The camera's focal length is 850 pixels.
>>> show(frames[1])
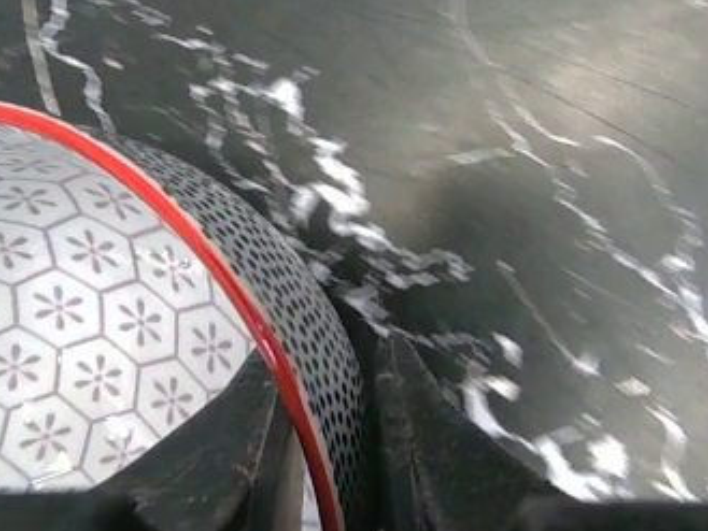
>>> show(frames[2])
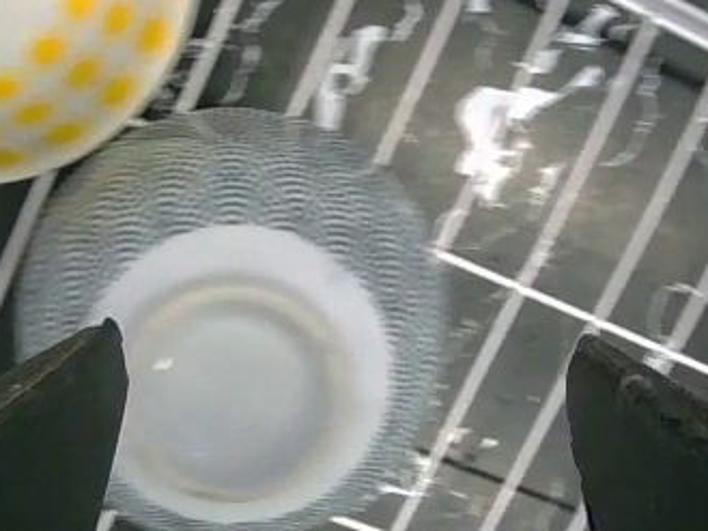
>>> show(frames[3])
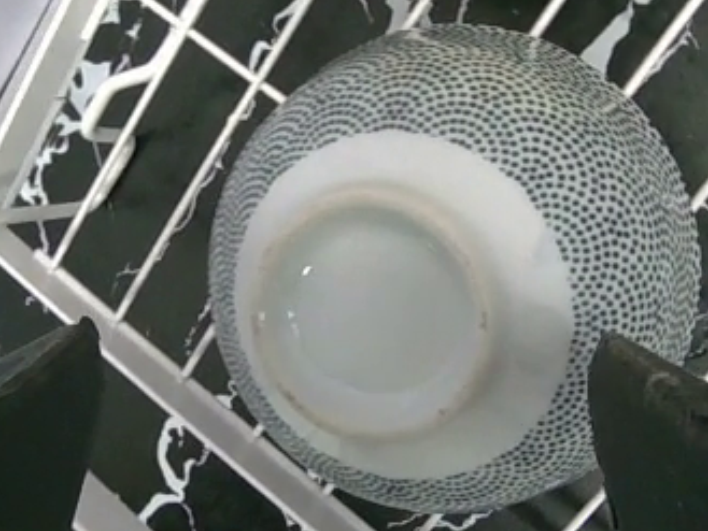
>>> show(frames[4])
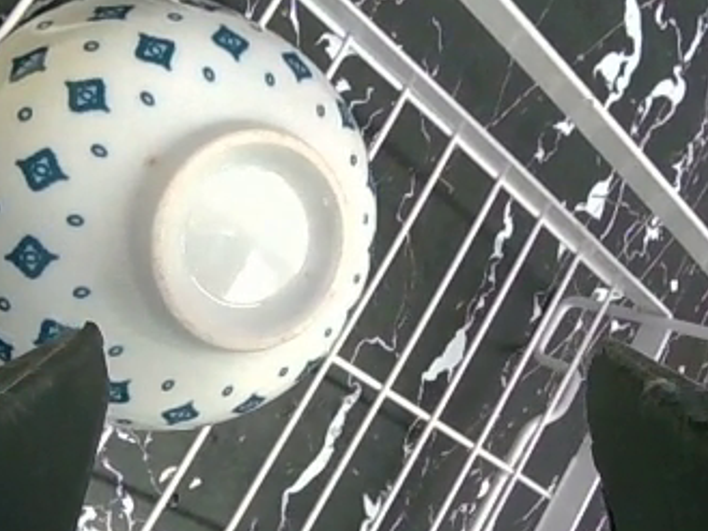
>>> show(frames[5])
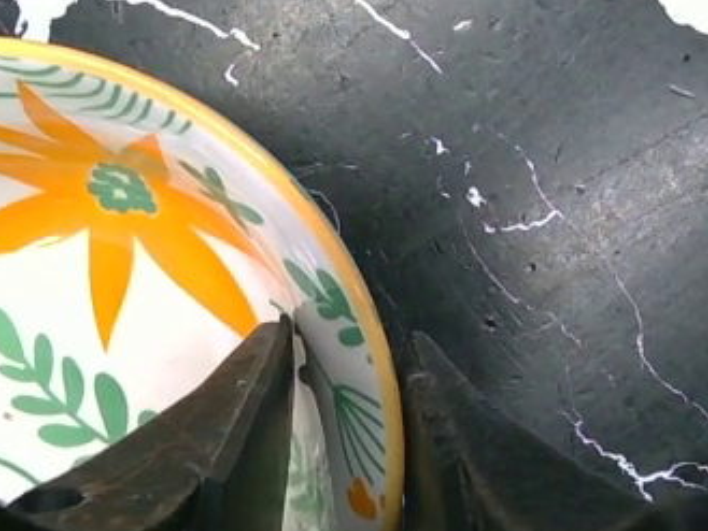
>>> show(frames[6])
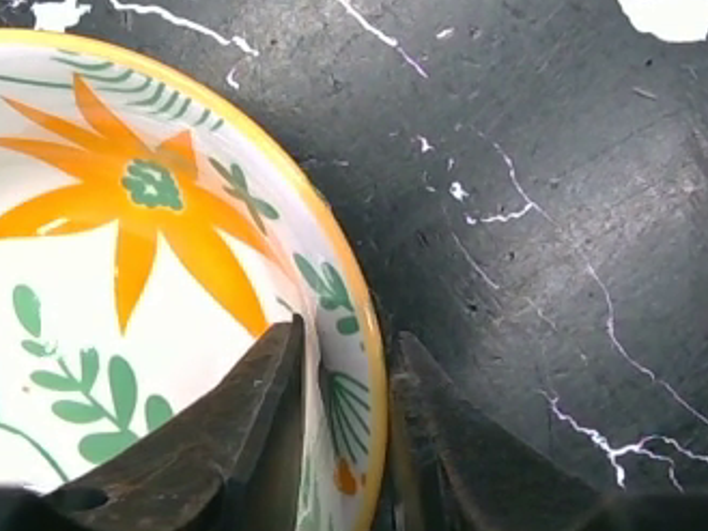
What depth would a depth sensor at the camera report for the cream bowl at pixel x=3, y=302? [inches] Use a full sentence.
The cream bowl at pixel x=3, y=302 is at a depth of 7.3 in.
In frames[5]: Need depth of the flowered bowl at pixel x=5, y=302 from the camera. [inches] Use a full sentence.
By my estimate, the flowered bowl at pixel x=5, y=302 is 7.0 in from the camera.
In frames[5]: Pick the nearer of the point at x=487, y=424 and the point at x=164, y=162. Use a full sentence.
Of the point at x=164, y=162 and the point at x=487, y=424, the one nearer the lens is the point at x=487, y=424.
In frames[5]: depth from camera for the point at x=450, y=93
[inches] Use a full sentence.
The depth of the point at x=450, y=93 is 7.0 in.
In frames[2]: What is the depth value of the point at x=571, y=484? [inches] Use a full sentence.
By my estimate, the point at x=571, y=484 is 12.1 in from the camera.
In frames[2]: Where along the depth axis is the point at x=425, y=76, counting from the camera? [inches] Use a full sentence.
Seen from the camera, the point at x=425, y=76 lies at a depth of 10.7 in.
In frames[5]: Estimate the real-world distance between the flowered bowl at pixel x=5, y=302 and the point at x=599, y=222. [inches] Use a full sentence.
The flowered bowl at pixel x=5, y=302 and the point at x=599, y=222 sit about 5.0 in from each other.
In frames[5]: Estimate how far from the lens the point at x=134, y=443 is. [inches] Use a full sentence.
In camera coordinates, the point at x=134, y=443 has a depth of 3.7 in.
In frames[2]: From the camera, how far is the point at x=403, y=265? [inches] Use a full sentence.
Looking through the camera, the point at x=403, y=265 is about 7.9 in away.
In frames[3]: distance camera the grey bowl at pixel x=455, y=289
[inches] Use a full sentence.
The range from the camera to the grey bowl at pixel x=455, y=289 is 5.8 in.
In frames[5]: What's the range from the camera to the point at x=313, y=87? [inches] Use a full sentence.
The point at x=313, y=87 appears at a camera distance of 7.0 in.
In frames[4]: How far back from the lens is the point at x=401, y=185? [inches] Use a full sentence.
Along the camera's viewing axis, the point at x=401, y=185 is 13.0 in out.
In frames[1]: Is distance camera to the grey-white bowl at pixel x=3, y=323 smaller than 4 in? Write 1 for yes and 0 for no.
0
